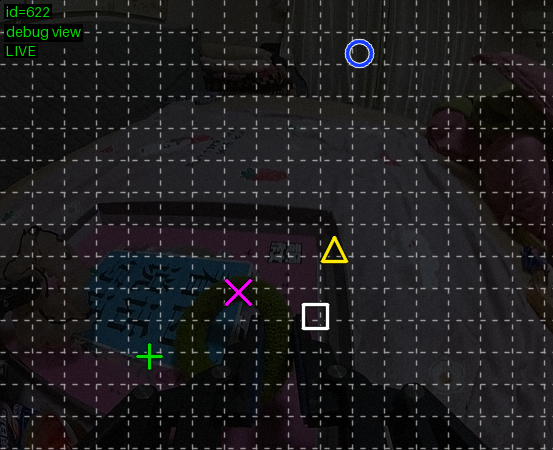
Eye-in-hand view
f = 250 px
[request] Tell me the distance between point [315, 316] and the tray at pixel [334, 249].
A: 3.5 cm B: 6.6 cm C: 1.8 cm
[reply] B: 6.6 cm
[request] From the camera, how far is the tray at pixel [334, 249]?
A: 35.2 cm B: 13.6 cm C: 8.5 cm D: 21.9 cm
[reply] D: 21.9 cm
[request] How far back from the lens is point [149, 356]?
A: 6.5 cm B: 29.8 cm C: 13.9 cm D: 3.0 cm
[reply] C: 13.9 cm
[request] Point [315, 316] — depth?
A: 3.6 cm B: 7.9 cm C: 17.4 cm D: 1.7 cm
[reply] C: 17.4 cm
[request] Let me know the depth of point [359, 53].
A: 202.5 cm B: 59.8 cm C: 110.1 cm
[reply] A: 202.5 cm
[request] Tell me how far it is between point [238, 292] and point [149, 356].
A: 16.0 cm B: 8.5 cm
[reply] B: 8.5 cm
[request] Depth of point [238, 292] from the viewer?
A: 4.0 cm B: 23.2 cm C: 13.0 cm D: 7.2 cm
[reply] C: 13.0 cm
